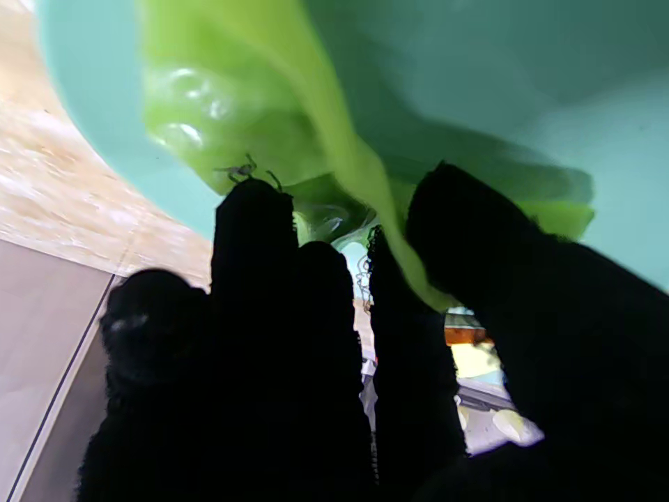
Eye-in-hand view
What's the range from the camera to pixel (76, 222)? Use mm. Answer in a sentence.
The depth is 299 mm.
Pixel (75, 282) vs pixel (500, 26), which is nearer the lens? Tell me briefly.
Pixel (500, 26), it seems.
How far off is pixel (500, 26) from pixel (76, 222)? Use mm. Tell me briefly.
329 mm
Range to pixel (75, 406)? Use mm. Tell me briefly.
Estimated at 399 mm.
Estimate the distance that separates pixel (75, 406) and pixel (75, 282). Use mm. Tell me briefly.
Best guess: 135 mm.
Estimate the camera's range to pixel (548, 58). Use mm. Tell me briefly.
Approximately 67 mm.
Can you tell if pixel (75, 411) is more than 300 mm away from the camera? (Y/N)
Y.
